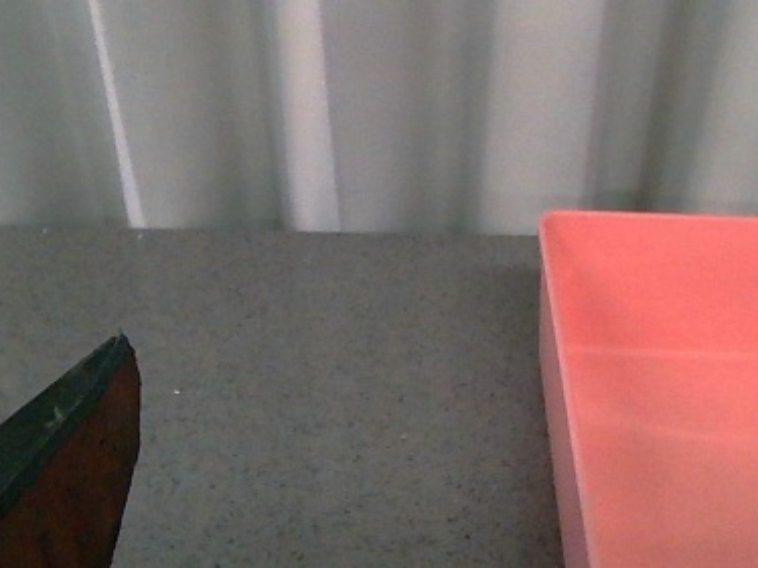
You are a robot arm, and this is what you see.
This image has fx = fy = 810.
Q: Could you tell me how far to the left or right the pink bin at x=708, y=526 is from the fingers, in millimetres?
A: right: 158
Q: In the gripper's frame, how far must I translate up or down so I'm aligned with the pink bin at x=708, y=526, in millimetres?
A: down: 302
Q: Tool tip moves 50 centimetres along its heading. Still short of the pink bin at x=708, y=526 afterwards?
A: no
